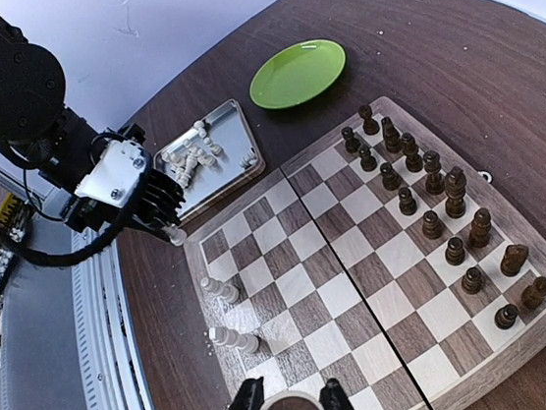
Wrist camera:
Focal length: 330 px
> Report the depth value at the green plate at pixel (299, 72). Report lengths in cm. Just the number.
47.2
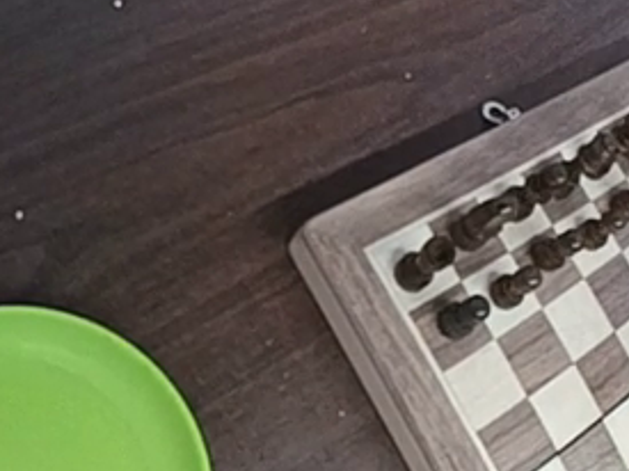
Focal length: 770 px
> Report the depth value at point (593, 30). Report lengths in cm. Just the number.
45.4
